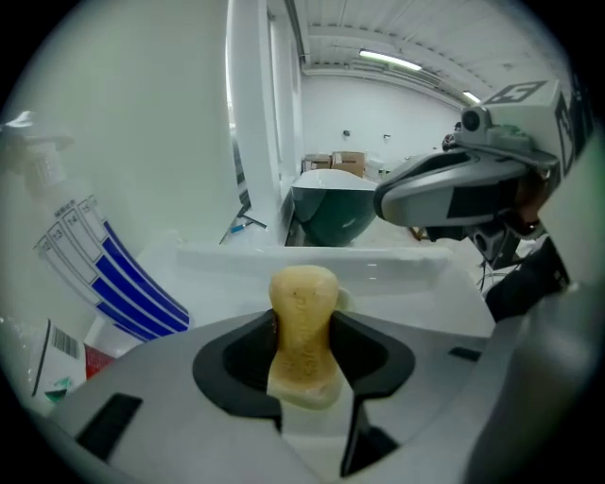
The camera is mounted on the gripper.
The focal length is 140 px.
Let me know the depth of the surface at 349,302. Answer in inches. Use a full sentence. The camera sees the surface at 349,302 at a depth of 5.7 inches.
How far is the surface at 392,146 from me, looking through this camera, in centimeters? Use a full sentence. Seen from the camera, the surface at 392,146 lies at a depth of 290.6 centimeters.
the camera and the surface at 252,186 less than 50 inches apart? Yes
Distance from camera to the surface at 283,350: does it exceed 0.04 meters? Yes
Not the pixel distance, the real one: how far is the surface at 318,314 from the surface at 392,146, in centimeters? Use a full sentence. The distance from the surface at 318,314 to the surface at 392,146 is 439.5 centimeters.
